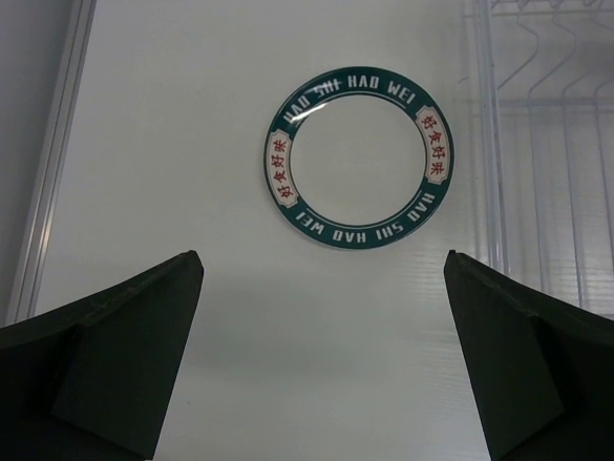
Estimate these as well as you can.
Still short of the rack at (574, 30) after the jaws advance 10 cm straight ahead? Yes.
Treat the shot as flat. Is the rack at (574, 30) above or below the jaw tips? Above.
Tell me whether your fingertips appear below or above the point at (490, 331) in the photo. Above.
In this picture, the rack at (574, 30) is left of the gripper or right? Right!
